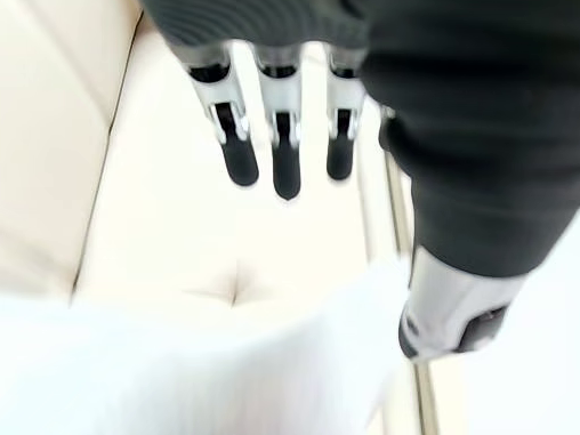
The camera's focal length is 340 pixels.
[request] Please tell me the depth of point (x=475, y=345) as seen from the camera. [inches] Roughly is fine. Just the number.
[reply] 4
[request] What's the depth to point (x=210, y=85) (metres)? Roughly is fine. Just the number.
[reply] 0.13
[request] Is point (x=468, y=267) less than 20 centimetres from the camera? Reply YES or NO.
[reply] YES
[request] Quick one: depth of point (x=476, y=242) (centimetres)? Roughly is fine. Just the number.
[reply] 7
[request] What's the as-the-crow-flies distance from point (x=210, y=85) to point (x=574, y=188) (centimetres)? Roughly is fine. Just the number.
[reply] 11
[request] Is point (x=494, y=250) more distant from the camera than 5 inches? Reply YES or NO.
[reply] NO
